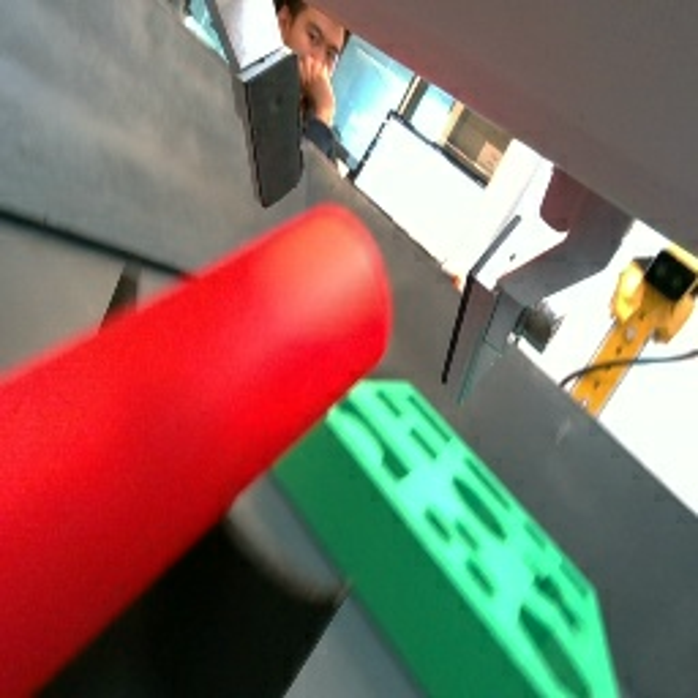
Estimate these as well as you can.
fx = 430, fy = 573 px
the point at x=17, y=385 depth value = 9.1cm.
camera-nearest of the point at x=511, y=396 and the point at x=391, y=437 = The point at x=391, y=437.
camera distance the point at x=74, y=257 minus the point at x=358, y=524 = 5.1cm.
camera depth of the point at x=663, y=301 = 49.7cm.
the point at x=617, y=325 camera distance = 52.0cm.
